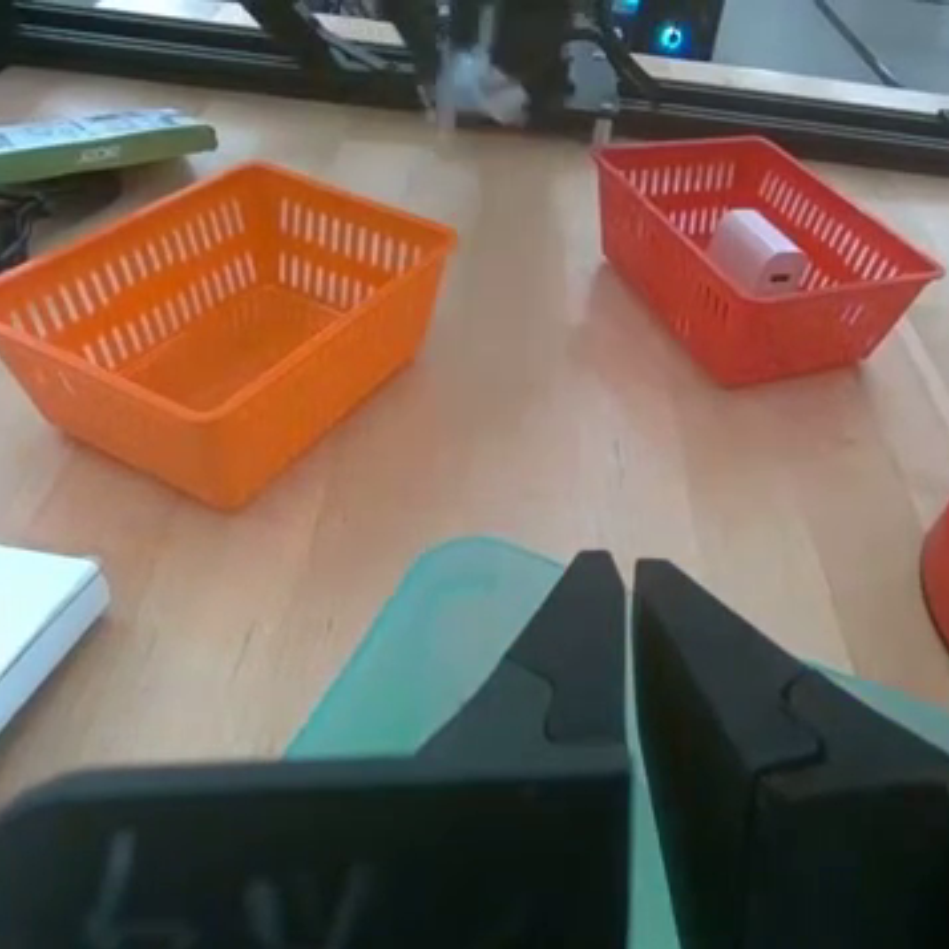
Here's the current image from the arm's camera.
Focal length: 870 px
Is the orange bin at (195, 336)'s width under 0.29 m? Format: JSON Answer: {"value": true}
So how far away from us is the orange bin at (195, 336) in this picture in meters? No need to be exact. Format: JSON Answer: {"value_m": 0.38}
